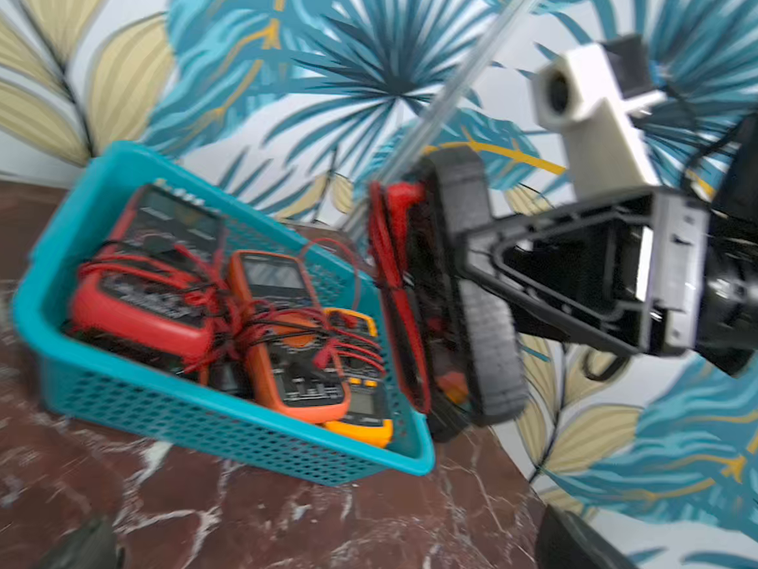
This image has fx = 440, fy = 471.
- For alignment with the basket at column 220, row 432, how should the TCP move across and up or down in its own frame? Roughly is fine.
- Left 87 millimeters, down 169 millimeters.
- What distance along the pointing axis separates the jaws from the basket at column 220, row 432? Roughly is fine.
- Approximately 198 millimeters.
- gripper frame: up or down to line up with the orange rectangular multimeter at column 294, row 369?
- Down.
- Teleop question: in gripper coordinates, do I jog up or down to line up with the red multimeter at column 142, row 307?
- Down.
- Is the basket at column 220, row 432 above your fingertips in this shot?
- Yes.
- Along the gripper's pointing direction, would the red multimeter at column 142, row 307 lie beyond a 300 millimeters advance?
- No.
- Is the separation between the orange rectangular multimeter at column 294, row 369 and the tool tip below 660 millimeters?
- Yes.
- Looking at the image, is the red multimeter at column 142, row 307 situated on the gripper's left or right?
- Left.
